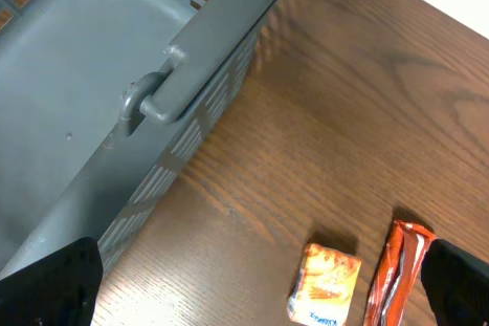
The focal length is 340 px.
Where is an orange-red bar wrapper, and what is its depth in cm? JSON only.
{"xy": [410, 238], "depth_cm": 35.0}
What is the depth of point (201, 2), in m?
0.37
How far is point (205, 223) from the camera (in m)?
0.36
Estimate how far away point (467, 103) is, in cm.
40.5
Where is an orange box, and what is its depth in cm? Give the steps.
Location: (320, 299)
Edges: (299, 281), (351, 297)
Size in the image = sqrt((351 - 299)^2 + (297 - 281)^2) = 54 px
Physical size: about 5.2 cm
Distance = focal length * physical size / size in the image = 340 * 5.2 / 54 = 32.7 cm
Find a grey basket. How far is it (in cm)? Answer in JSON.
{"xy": [52, 22], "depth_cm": 38.6}
